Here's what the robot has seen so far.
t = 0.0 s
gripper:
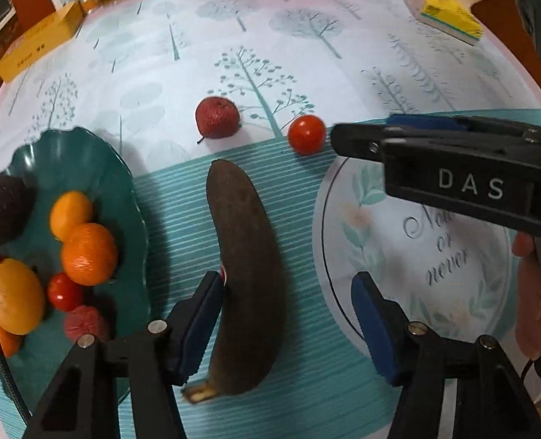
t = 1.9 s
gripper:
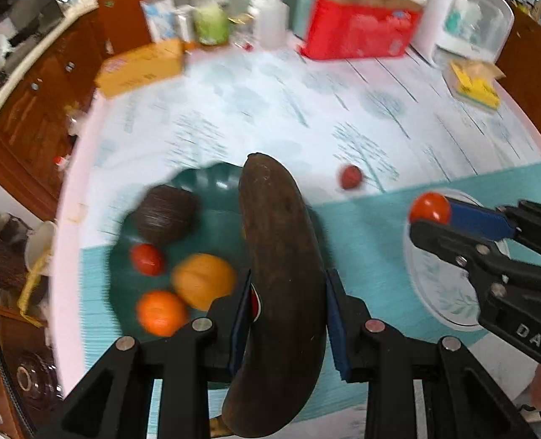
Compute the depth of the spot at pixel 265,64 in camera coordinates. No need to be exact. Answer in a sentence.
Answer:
The spot at pixel 265,64 sits 0.44 meters from the camera.
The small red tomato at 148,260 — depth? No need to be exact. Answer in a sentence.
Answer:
The distance between the lens and the small red tomato at 148,260 is 0.24 meters.
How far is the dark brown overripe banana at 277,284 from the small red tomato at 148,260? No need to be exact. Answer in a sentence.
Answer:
The vector from the dark brown overripe banana at 277,284 to the small red tomato at 148,260 has a length of 0.18 meters.
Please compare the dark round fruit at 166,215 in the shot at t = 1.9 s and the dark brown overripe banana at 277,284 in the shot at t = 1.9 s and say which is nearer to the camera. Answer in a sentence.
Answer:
When the dark round fruit at 166,215 in the shot at t = 1.9 s and the dark brown overripe banana at 277,284 in the shot at t = 1.9 s are compared by distance to the camera, the closer is the dark brown overripe banana.
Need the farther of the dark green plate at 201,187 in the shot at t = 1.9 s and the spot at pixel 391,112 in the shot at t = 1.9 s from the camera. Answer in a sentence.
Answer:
Comparing how far the dark green plate at 201,187 in the shot at t = 1.9 s and the spot at pixel 391,112 in the shot at t = 1.9 s are from the camera, the farther is the spot at pixel 391,112 in the shot at t = 1.9 s.
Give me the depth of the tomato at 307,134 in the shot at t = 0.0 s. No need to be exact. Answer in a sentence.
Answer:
The camera sees the tomato at 307,134 in the shot at t = 0.0 s at a depth of 0.16 meters.
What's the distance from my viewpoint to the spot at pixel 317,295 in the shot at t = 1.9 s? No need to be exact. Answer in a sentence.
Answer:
The spot at pixel 317,295 in the shot at t = 1.9 s lies at roughly 0.10 meters from the camera.
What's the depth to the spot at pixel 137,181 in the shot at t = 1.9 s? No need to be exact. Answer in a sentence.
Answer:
From where the picture was taken, the spot at pixel 137,181 in the shot at t = 1.9 s is about 0.31 meters away.
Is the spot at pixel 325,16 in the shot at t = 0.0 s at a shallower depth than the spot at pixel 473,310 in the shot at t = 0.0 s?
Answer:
no
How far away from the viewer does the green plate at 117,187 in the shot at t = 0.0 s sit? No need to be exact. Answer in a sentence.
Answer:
From where the picture was taken, the green plate at 117,187 in the shot at t = 0.0 s is about 0.15 meters away.
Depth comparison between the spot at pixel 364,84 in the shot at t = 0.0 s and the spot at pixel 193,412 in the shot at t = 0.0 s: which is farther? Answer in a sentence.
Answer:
Between the spot at pixel 364,84 in the shot at t = 0.0 s and the spot at pixel 193,412 in the shot at t = 0.0 s, the more distant from the lens is the spot at pixel 364,84 in the shot at t = 0.0 s.
